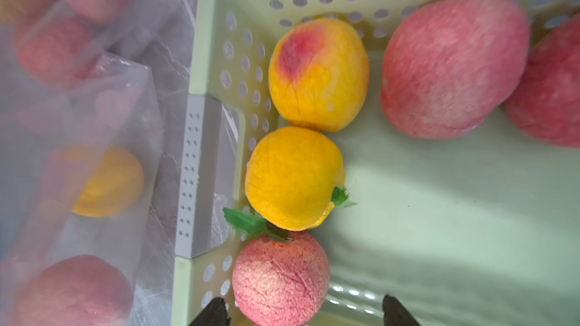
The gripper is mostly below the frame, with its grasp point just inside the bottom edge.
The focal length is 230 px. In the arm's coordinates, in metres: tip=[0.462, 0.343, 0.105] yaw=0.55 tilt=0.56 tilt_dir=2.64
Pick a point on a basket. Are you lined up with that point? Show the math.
Basket: pixel (488, 228)
Spot straight below the gripper: (328, 269)
Error right in the image ≈ 0.096 m
Error up in the image ≈ 0.025 m
Image right, in the arm's axes = (cos(yaw), sin(yaw)) = (cos(0.55), sin(0.55)) = (0.853, 0.523)
Image up, in the arm's axes = (-sin(yaw), cos(yaw)) = (-0.523, 0.853)
Move = error right × image right + error up × image up = 0.096 × (0.853, 0.523) + 0.025 × (-0.523, 0.853) = (0.069, 0.072) m
Goal = tip + move = (0.462, 0.343) + (0.069, 0.072) = (0.531, 0.415) m
Length of the move = √(0.069² + 0.072²) = 0.100 m
Lined up (within 0.02 m)? 0.100 ≥ 0.02, so no
